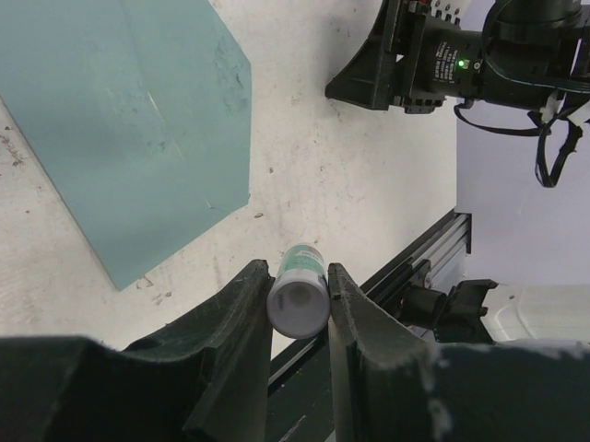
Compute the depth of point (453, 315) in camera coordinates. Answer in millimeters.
About 541 mm
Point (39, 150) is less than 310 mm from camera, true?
Yes
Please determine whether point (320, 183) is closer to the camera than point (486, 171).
Yes
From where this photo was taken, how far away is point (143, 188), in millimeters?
About 288 mm
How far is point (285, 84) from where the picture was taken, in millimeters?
About 384 mm
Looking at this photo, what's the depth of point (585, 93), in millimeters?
About 277 mm
